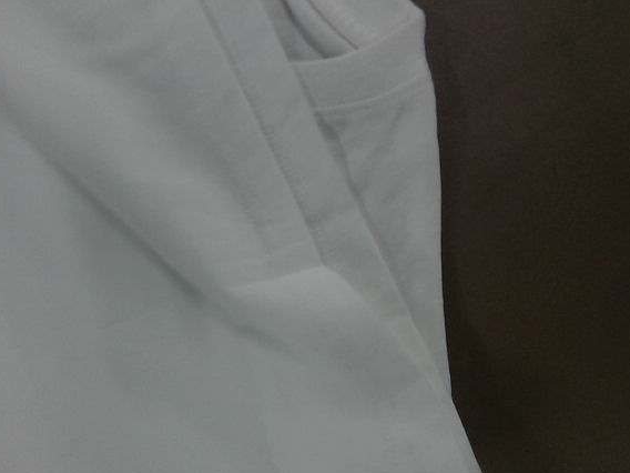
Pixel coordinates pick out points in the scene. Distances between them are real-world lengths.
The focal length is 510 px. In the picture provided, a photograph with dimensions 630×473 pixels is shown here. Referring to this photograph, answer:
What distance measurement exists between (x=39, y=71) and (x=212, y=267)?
5.36 inches

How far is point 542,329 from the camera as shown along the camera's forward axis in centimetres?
20.1

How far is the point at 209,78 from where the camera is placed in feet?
0.784

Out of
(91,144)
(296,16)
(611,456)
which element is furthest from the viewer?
(91,144)

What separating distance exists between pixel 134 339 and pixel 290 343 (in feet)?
0.256

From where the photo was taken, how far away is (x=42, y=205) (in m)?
0.262

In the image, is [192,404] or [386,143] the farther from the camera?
[192,404]

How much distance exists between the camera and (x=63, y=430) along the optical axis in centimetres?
25.6

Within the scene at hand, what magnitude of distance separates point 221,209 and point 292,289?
4.9 cm

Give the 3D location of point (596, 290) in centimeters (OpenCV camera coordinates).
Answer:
(11.0, 2.1, 19.7)

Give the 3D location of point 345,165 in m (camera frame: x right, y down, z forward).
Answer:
(0.013, -0.030, 0.221)

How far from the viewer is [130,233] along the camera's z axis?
0.249 m

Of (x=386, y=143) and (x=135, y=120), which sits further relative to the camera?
(x=135, y=120)

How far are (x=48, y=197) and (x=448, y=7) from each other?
0.209 metres

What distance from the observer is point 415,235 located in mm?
213

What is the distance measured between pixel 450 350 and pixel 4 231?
0.751 ft

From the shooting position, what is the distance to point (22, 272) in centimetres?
26.5

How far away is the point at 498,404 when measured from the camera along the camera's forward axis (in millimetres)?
205

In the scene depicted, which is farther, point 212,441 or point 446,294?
point 212,441

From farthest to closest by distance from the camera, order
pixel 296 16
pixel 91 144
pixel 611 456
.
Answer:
pixel 91 144 → pixel 296 16 → pixel 611 456

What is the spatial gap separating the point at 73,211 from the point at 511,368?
216mm

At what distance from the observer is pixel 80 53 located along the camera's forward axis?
0.257 meters

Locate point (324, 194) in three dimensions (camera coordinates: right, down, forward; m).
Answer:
(0.004, -0.018, 0.223)
